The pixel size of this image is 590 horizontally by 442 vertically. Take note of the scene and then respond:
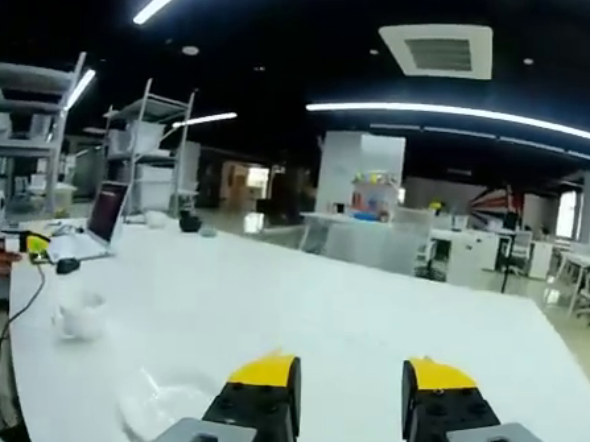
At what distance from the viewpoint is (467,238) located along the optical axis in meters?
2.656

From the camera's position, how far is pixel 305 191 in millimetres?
5671

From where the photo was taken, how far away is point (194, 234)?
4.837 feet

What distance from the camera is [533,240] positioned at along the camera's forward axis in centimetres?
385.6

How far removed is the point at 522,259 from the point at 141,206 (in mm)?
6031

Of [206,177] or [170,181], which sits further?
[206,177]

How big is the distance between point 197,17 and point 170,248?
2496 millimetres

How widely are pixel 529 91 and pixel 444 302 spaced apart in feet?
10.046

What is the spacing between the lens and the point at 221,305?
63.0 cm

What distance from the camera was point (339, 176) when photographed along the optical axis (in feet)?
18.791

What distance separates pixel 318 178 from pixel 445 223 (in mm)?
2713

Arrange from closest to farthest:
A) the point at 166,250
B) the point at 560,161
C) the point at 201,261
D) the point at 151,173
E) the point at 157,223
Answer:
1. the point at 201,261
2. the point at 166,250
3. the point at 157,223
4. the point at 151,173
5. the point at 560,161

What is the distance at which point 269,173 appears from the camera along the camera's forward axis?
5.761 m

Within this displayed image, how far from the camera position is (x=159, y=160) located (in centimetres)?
272.7

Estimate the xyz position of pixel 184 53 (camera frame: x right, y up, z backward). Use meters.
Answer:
(-1.551, 2.136, -2.950)

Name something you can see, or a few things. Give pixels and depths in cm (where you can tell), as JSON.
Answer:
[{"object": "cup", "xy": [82, 315]}, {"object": "saucer", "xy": [161, 401], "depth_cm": 28.5}]

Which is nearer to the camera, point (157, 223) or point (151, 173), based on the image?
point (157, 223)

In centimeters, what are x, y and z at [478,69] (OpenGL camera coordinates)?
(164.3, 148.6, -192.3)
